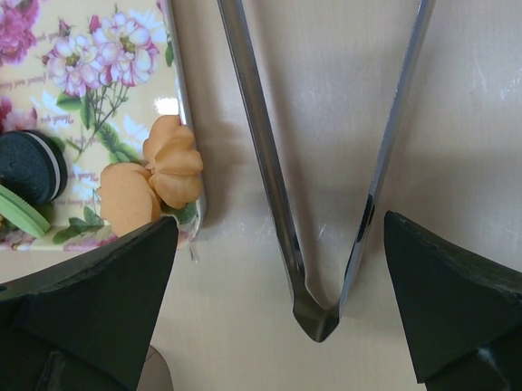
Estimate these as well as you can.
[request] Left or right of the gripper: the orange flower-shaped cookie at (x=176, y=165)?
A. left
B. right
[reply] A
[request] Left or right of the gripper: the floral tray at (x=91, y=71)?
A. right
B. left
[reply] B
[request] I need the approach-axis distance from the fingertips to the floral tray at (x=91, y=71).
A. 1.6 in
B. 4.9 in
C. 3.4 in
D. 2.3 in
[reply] C
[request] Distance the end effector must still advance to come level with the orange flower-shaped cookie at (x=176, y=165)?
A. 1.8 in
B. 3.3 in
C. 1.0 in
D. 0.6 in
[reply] C
